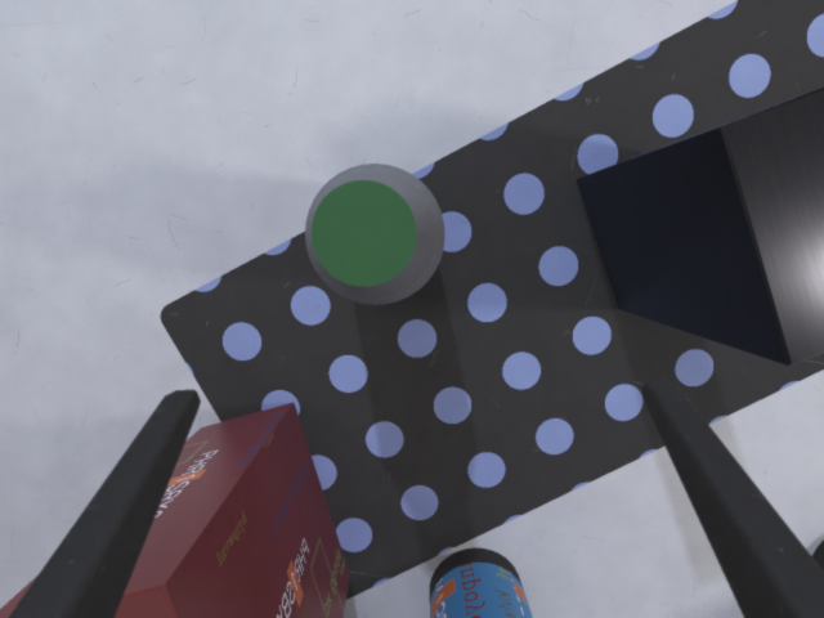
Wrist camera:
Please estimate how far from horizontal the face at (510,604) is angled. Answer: Approximately 90°.
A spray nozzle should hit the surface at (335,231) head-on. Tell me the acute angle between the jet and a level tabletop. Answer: Approximately 90°.
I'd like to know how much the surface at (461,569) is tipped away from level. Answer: Approximately 89°.
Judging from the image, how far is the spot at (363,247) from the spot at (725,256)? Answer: Approximately 0.131 m.
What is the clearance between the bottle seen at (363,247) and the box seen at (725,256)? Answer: Approximately 0.089 m.
